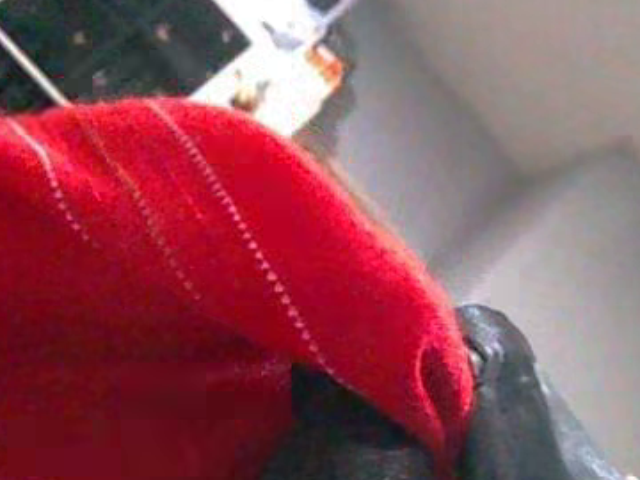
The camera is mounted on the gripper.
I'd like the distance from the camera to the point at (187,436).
Approximately 8.5 centimetres.
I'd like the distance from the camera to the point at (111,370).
Approximately 8.6 centimetres.
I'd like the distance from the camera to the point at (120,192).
Approximately 7.6 centimetres.
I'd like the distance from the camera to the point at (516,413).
Approximately 6.5 centimetres.
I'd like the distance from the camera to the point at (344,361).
Approximately 6.6 centimetres.
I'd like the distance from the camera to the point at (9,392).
Approximately 8.7 centimetres.
